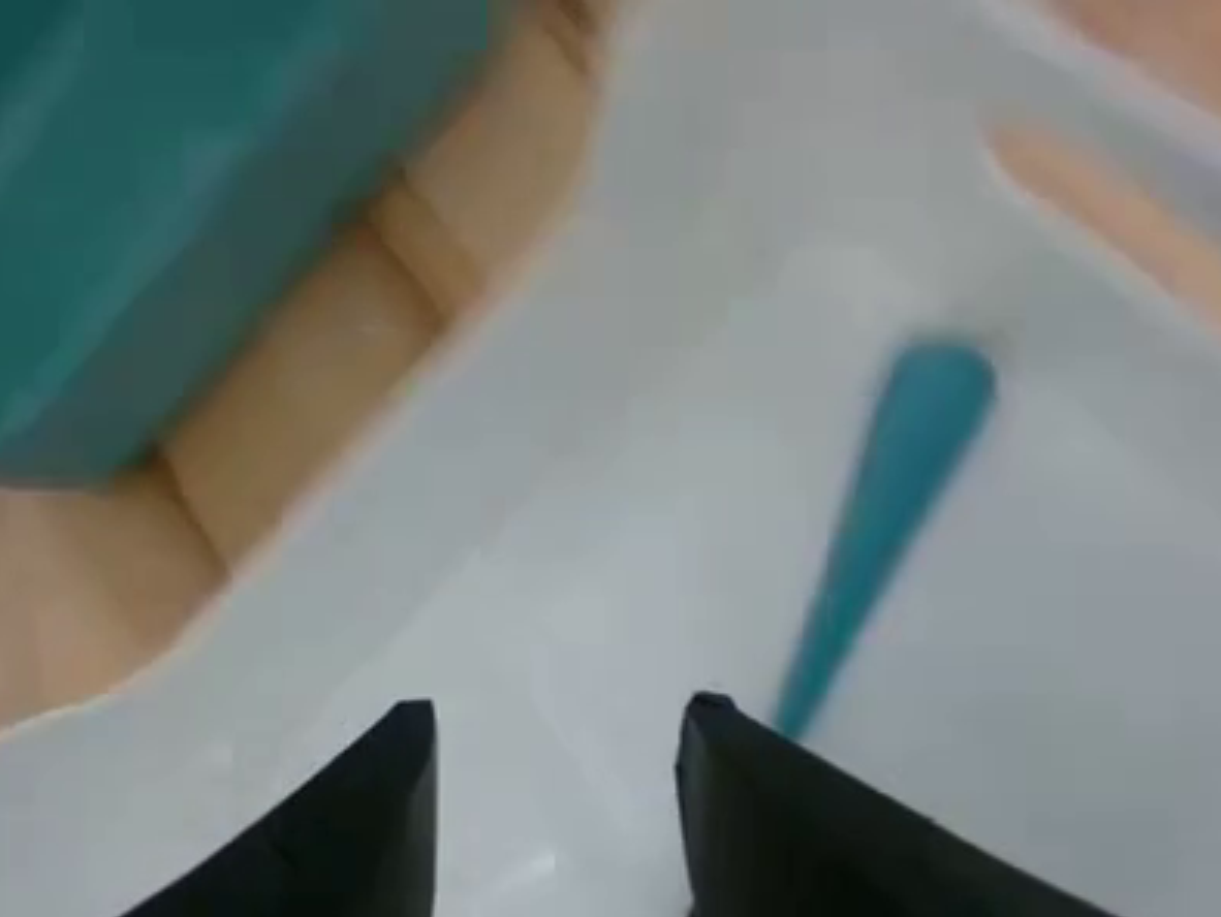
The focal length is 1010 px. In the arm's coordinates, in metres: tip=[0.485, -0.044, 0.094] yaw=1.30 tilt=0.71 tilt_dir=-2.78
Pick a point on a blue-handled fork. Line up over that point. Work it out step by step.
Blue-handled fork: pixel (807, 698)
Where the gripper would land: (747, 745)
Offset right in the image ≈ 0.011 m
Offset up in the image ≈ 0.008 m
Image right, in the arm's axes = (cos(yaw), sin(yaw)) = (cos(1.30), sin(1.30)) = (0.267, 0.964)
Image up, in the arm's axes = (-sin(yaw), cos(yaw)) = (-0.964, 0.267)
Move = offset right * image right + offset up * image up = 0.011 * (0.267, 0.964) + 0.008 * (-0.964, 0.267) = (-0.005, 0.013) m
Goal = tip + move = (0.485, -0.044) + (-0.005, 0.013) = (0.480, -0.031) m
Length of the move = sqrt((-0.005)^2 + 0.013^2) = 0.014 m
Already lined up (within 0.02 m)? 0.014 < 0.02, so yes
